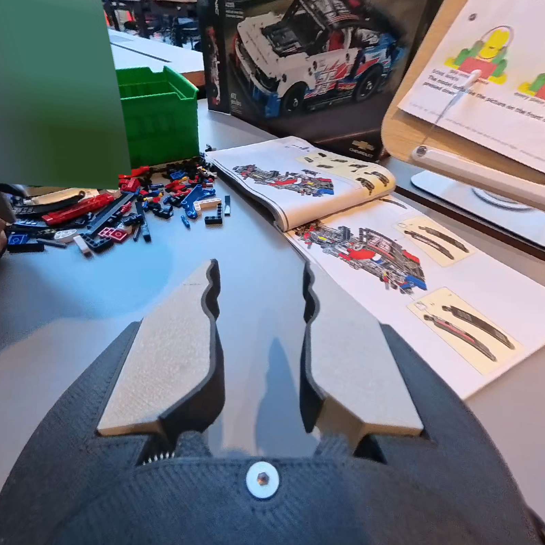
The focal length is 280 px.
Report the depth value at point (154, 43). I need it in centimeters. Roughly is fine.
109 cm

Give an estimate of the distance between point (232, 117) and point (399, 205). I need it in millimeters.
473 mm

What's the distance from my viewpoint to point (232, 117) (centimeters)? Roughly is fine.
68 cm

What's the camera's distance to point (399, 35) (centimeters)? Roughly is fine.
41 cm

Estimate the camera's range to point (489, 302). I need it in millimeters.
284 mm

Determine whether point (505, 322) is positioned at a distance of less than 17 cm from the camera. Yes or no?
No

